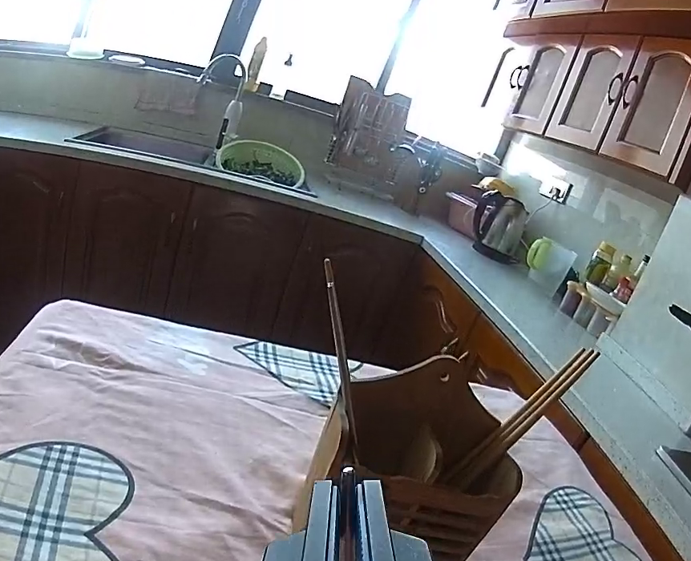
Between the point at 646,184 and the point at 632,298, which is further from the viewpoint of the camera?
the point at 646,184

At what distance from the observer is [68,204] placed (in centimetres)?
128.2

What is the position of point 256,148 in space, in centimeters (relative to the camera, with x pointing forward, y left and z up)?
(172.0, 31.6, 48.2)

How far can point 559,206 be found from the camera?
5.826 ft

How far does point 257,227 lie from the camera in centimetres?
143.5

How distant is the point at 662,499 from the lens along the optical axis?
0.53m

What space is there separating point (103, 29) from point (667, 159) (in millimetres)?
2075

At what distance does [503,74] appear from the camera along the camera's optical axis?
1844mm

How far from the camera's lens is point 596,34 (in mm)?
1321

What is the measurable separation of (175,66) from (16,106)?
680 millimetres

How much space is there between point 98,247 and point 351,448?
4.231 feet

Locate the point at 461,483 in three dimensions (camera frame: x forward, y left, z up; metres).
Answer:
(0.360, -0.093, -0.159)

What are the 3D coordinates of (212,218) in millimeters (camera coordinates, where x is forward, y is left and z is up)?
(1398, 382, 188)

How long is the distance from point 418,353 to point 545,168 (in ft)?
3.60

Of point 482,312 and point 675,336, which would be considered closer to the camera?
point 675,336

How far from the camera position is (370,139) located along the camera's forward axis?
5.841ft

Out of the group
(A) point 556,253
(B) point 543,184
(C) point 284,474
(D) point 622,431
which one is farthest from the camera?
(B) point 543,184

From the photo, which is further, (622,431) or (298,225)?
(298,225)

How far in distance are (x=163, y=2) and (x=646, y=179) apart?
189.2cm

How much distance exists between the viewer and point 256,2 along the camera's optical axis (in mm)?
1810

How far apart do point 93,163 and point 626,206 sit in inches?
64.58

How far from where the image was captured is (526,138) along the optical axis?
6.954ft

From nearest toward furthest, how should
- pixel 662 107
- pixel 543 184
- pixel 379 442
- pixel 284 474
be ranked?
pixel 379 442 < pixel 284 474 < pixel 662 107 < pixel 543 184
